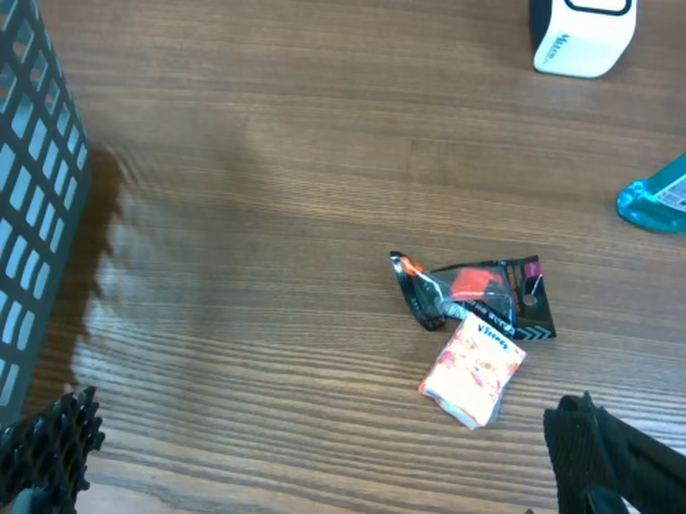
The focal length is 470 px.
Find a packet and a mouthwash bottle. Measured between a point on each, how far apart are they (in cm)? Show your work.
Packet: pixel (493, 290), depth ≈ 38.3 cm
Mouthwash bottle: pixel (670, 202), depth ≈ 40.6 cm
Gap across the image ≈ 18.4 cm
Depth gap = 40.6 - 38.3 = 2.3 cm
Distance = √(gap across the image² + depth gap²) = √(18.4² + 2.3²) = 18.5 cm
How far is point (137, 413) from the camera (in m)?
0.348
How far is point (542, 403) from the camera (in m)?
0.374
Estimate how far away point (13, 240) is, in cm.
28.2
